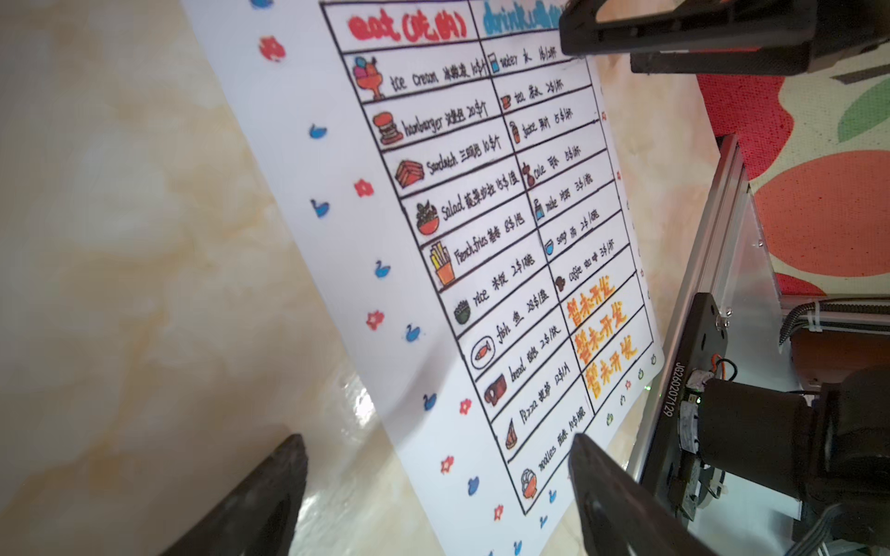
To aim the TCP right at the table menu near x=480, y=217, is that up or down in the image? up
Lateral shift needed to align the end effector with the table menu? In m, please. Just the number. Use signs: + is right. +0.019
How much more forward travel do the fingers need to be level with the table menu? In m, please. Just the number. 0.075
